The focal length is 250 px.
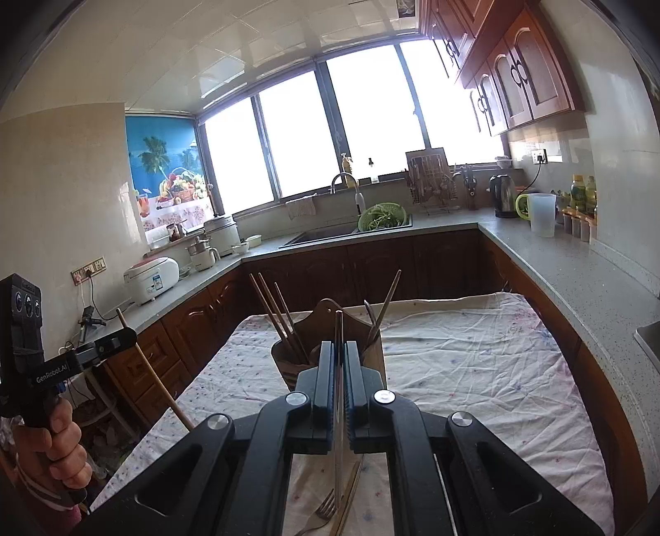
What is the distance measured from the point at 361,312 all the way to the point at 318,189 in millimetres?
1601

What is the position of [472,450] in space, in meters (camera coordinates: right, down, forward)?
(0.038, 0.047, 0.052)

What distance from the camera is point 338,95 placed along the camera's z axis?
165.2 centimetres

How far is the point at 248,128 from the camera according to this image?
1929 millimetres

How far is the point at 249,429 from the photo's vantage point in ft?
0.223

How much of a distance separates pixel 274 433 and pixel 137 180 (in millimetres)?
2164

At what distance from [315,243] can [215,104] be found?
192.9 cm

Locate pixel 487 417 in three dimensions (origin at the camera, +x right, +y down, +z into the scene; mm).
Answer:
(221, 196, 282)

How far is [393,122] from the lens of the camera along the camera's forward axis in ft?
5.364

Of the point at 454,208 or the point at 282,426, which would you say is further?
the point at 454,208

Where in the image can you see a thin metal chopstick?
(338,454)

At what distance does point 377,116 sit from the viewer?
165.0cm

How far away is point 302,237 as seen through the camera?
1.750 m

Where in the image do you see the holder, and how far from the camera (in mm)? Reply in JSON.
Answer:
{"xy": [326, 326], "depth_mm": 371}

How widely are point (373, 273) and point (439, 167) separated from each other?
2.673 feet

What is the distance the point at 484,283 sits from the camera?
1.111 m

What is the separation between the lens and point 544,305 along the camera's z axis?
47.6cm

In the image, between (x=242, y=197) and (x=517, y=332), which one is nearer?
(x=517, y=332)

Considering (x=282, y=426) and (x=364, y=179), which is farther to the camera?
(x=364, y=179)
